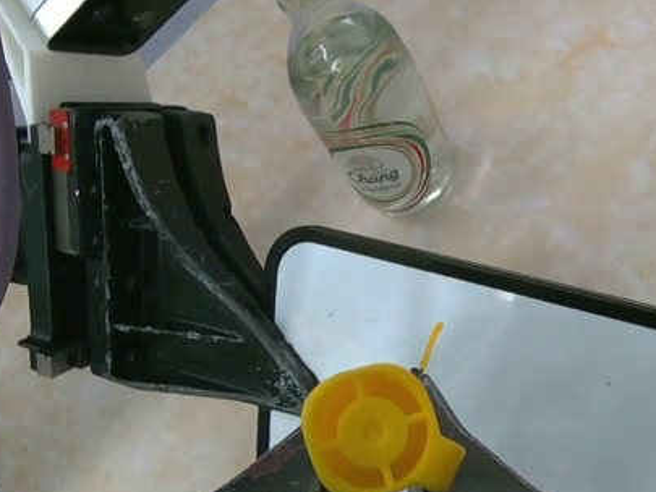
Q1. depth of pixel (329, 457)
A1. About 8.0 cm.

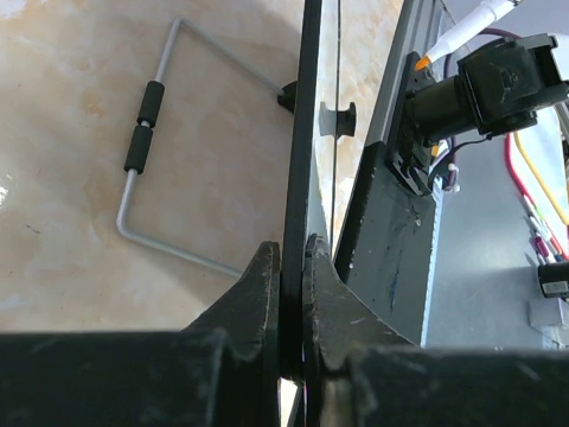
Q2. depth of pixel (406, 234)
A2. About 45.7 cm.

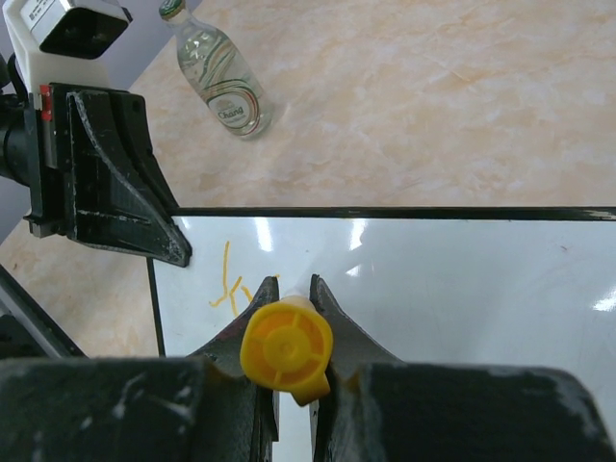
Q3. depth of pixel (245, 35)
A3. About 60.8 cm.

